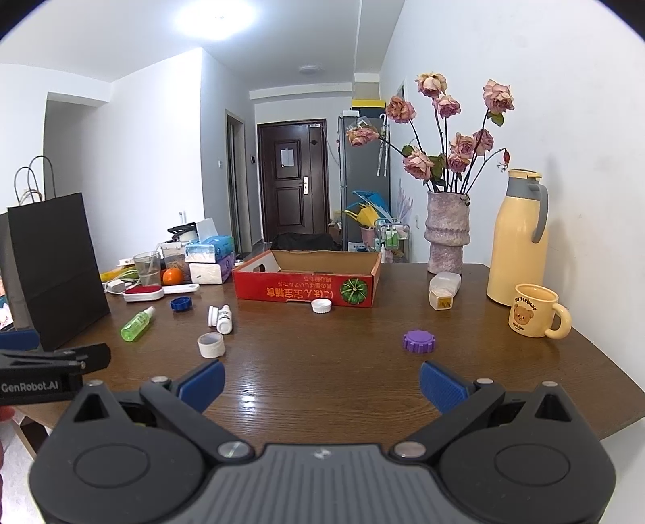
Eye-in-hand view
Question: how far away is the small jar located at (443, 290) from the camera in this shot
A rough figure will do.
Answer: 63 centimeters

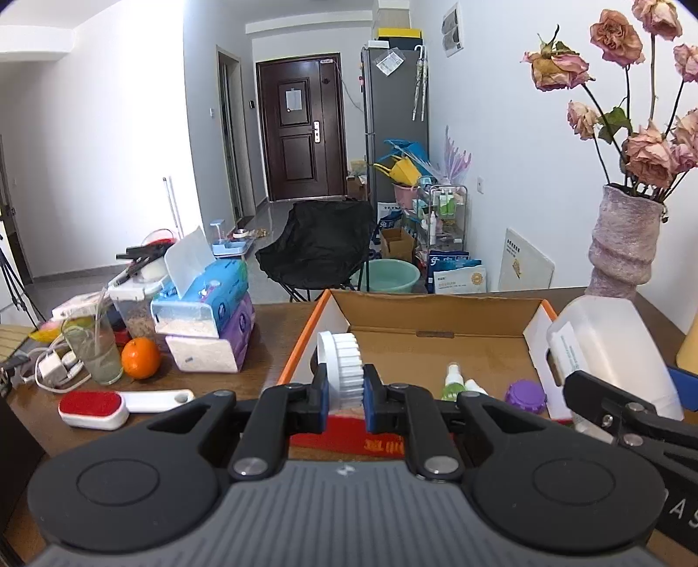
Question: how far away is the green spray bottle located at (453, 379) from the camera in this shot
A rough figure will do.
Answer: 37 centimeters

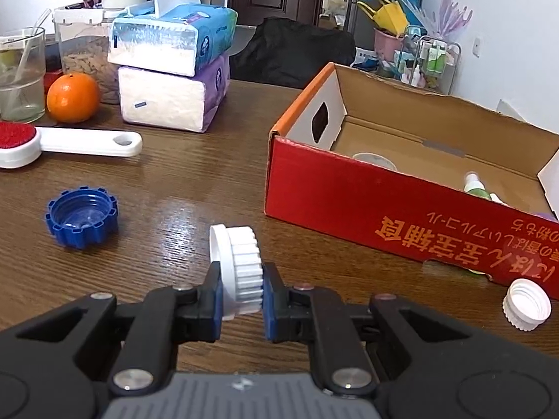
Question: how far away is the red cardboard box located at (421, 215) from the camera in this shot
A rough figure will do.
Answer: 24 centimeters

